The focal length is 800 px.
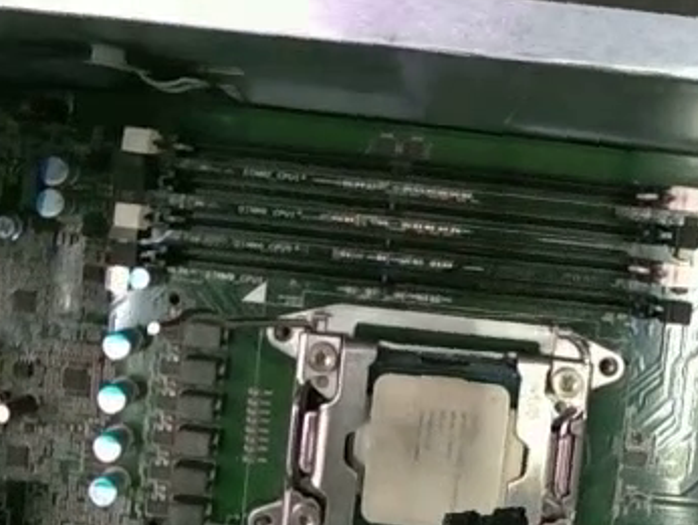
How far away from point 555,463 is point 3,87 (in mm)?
192

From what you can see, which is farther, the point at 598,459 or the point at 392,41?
the point at 598,459

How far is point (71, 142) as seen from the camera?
23.9cm

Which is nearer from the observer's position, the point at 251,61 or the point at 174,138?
the point at 251,61

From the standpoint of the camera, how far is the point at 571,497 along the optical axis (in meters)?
0.23

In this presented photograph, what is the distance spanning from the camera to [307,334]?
0.23 metres

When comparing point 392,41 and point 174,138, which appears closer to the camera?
point 392,41

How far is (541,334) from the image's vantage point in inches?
8.95

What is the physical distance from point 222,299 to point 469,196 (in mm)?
77

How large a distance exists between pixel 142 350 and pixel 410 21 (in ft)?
0.59

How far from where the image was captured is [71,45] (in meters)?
0.18

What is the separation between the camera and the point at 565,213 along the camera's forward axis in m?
0.23

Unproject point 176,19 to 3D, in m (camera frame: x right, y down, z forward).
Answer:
(-0.017, -0.025, 0.083)

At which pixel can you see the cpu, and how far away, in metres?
(432, 443), 0.226 metres

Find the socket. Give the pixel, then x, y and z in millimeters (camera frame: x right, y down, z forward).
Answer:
(303,412), at (-12, 42, 231)

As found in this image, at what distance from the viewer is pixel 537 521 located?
22.5cm

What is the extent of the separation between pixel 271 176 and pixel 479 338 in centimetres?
7.5

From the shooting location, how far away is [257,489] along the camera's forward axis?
0.785 ft

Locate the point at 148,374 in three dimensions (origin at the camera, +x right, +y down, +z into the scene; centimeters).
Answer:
(-5.7, 3.2, 24.0)
